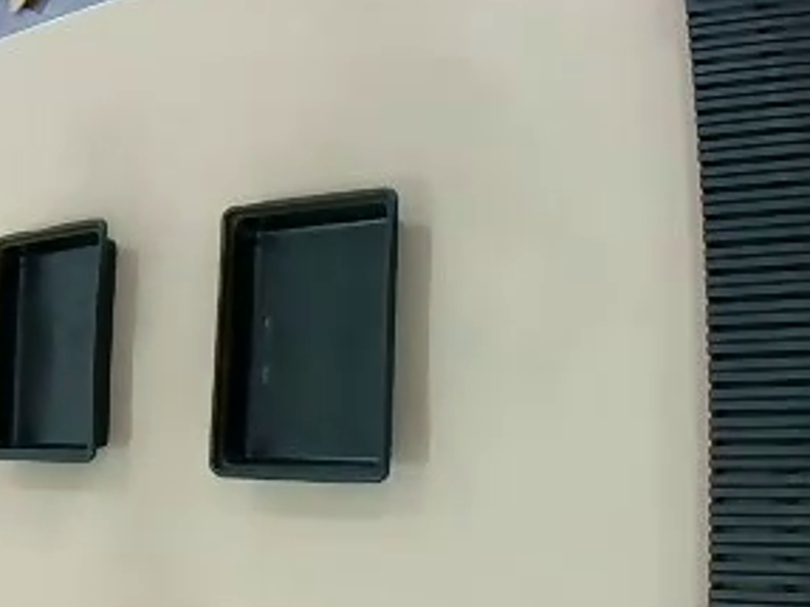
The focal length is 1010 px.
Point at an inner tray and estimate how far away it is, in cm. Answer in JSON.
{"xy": [46, 410], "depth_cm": 81.7}
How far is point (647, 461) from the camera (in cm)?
57.8
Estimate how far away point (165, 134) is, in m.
0.764
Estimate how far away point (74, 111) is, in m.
0.814
